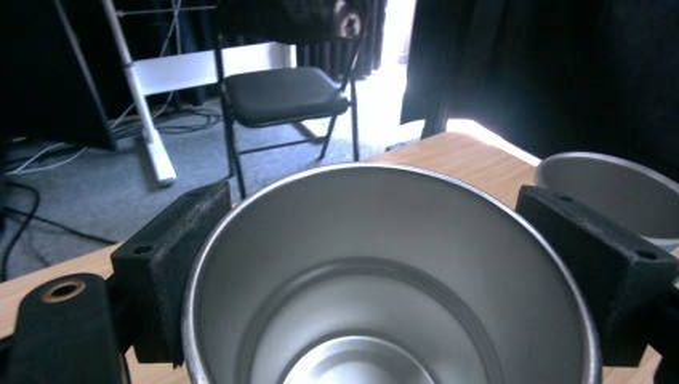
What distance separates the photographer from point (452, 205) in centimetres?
8.6

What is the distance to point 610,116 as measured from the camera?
114.6 cm

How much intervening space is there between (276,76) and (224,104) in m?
0.28

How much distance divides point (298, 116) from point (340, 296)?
101.7 cm

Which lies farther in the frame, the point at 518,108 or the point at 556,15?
the point at 518,108

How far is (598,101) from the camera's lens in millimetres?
1167

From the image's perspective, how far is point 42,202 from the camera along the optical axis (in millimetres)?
1346

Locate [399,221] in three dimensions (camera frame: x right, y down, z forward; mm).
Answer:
(16, 8, 93)

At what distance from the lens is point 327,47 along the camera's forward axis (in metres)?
2.10

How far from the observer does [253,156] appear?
5.181 feet

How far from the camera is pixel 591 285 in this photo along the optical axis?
7.2cm

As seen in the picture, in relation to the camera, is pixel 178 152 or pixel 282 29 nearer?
pixel 282 29

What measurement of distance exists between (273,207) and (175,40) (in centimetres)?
194.4

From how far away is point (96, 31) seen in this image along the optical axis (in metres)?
1.46

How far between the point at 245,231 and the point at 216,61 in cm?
99.6

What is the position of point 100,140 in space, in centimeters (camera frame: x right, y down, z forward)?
(-95.8, -20.9, 137.8)

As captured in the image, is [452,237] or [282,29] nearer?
[452,237]

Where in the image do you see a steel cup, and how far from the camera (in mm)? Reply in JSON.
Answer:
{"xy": [393, 280], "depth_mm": 100}
